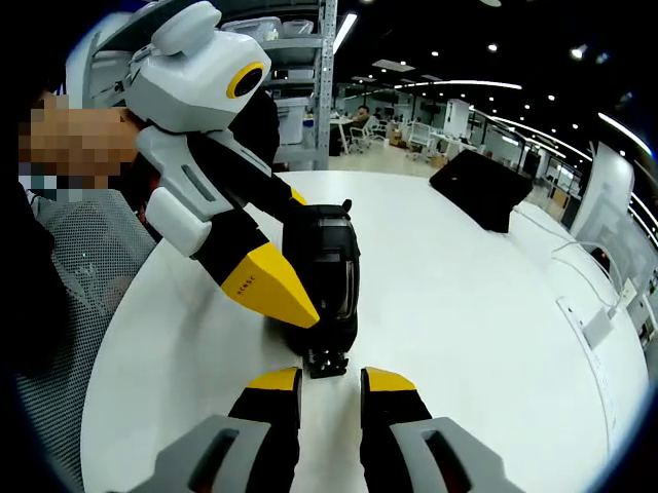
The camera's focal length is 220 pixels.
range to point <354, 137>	364.6cm.
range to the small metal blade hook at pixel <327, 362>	13.1cm.
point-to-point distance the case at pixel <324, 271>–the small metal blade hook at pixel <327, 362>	6.1cm.
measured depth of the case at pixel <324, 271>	12.0cm.
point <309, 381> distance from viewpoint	13.5cm.
